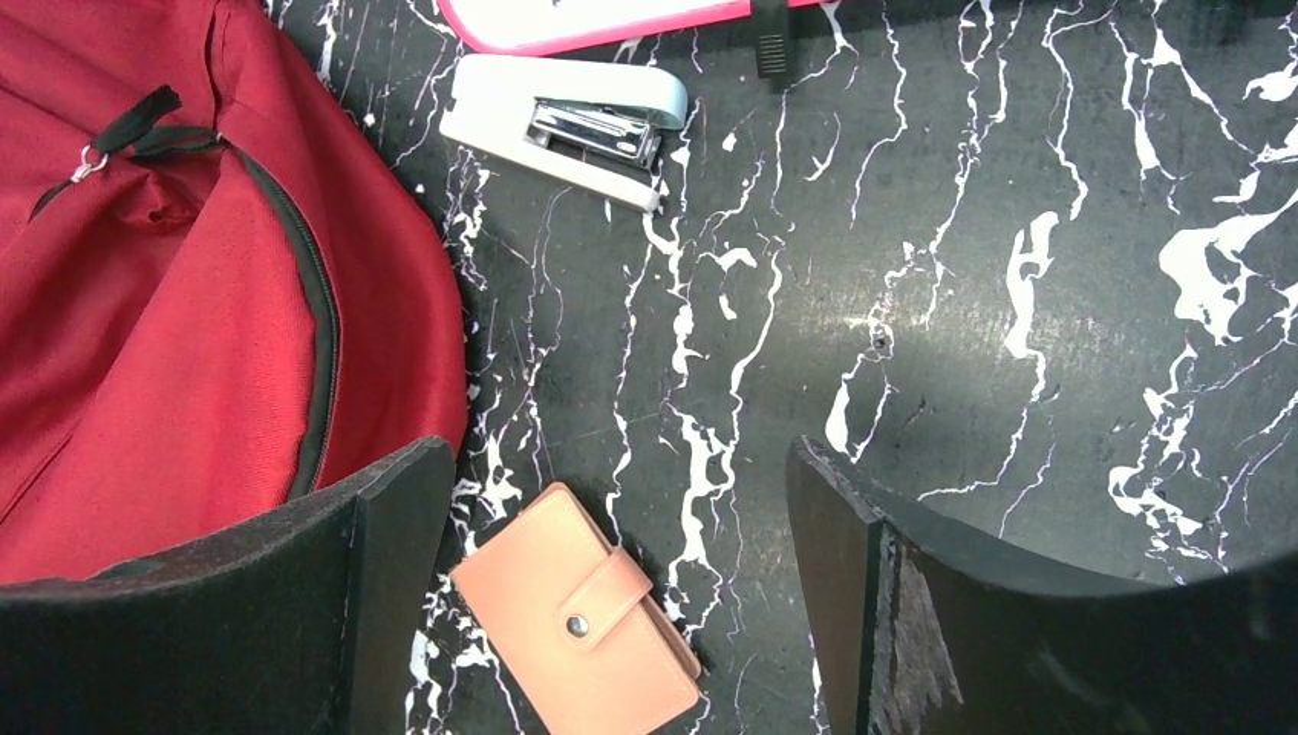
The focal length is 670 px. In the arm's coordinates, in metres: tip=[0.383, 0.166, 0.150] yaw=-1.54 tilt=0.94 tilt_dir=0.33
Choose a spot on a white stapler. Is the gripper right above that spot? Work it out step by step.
White stapler: at (559, 124)
Where the gripper would land: (747, 419)
Error right in the image ≈ -0.071 m
Error up in the image ≈ 0.122 m
Image right, in the arm's axes = (cos(yaw), sin(yaw)) = (cos(-1.54), sin(-1.54)) = (0.031, -1.000)
Image up, in the arm's axes = (-sin(yaw), cos(yaw)) = (1.000, 0.031)
Move = error right × image right + error up × image up = -0.071 × (0.031, -1.000) + 0.122 × (1.000, 0.031) = (0.120, 0.075) m
Target = tip + move = (0.383, 0.166) + (0.120, 0.075) = (0.503, 0.241) m
Distance to move = √(0.120² + 0.075²) = 0.142 m
Lined up (within 0.02 m)? 0.142 ≥ 0.02, so no
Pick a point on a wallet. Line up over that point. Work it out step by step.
Wallet: at (574, 614)
Where the gripper would land: (747, 419)
Error right in the image ≈ -0.070 m
Error up in the image ≈ -0.083 m
Image right, in the arm's axes = (cos(yaw), sin(yaw)) = (cos(-1.54), sin(-1.54)) = (0.031, -1.000)
Image up, in the arm's axes = (-sin(yaw), cos(yaw)) = (1.000, 0.031)
Move = error right × image right + error up × image up = -0.070 × (0.031, -1.000) + (-0.083) × (1.000, 0.031) = (-0.085, 0.067) m
Target = tip + move = (0.383, 0.166) + (-0.085, 0.067) = (0.298, 0.233) m
Distance to move = √((-0.085)² + 0.067²) = 0.108 m
Lined up to begin with (within 0.02 m)? 0.108 ≥ 0.02, so no
